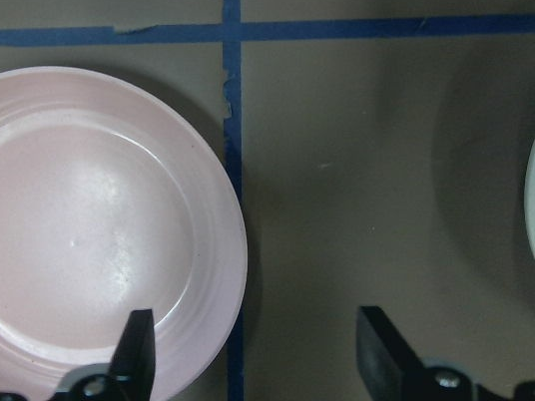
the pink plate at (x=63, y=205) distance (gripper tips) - 15.5 cm
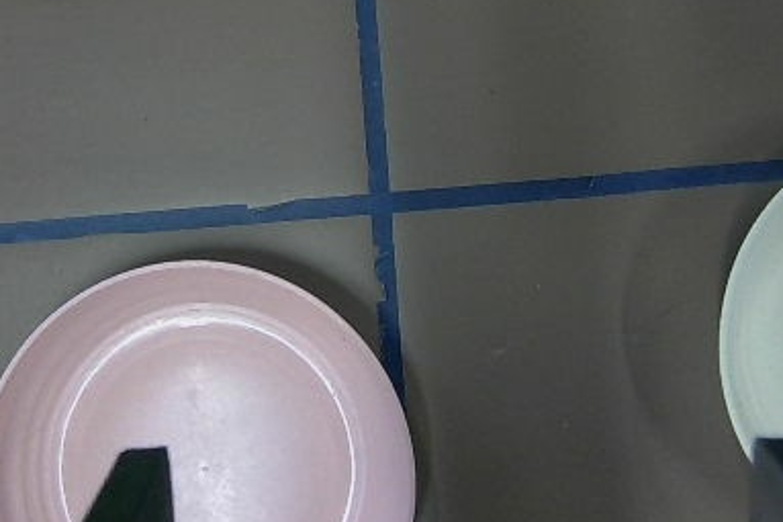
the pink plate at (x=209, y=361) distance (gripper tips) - 31.8 cm
